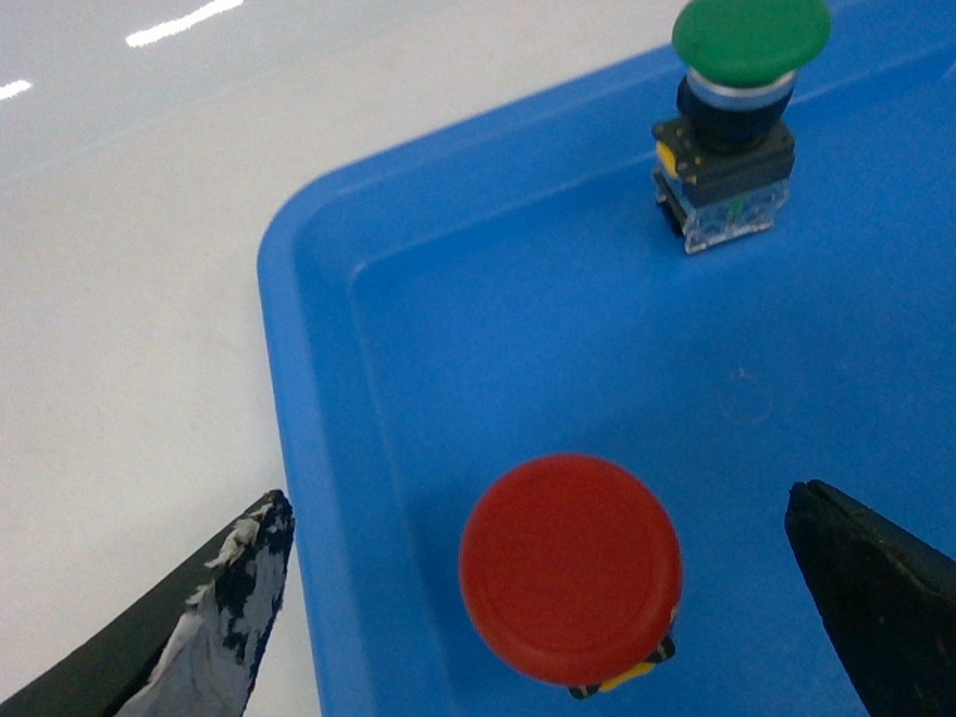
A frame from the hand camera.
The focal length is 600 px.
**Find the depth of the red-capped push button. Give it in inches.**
3.9 inches.

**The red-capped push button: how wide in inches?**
1.5 inches.

